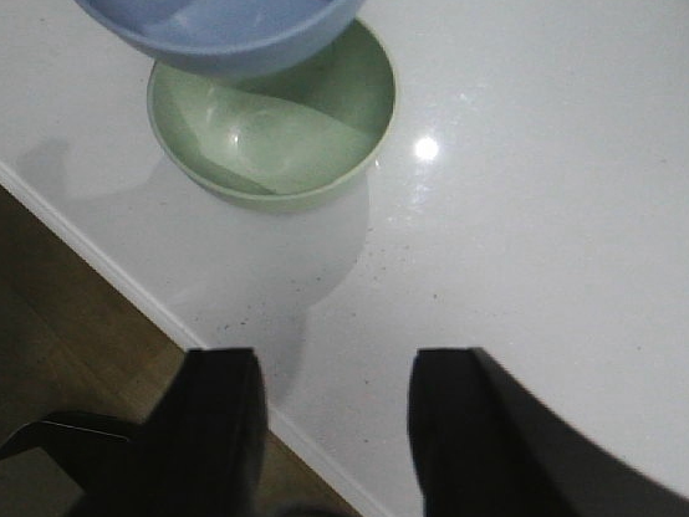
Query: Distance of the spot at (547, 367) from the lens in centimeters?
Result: About 33.6 centimeters.
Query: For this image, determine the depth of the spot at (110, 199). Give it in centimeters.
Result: About 35.9 centimeters.
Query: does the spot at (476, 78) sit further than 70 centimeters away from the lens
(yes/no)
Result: No.
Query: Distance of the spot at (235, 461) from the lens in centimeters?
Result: About 8.1 centimeters.
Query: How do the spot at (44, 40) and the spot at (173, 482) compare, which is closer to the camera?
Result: The spot at (173, 482).
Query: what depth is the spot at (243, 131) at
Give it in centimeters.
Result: About 36.2 centimeters.
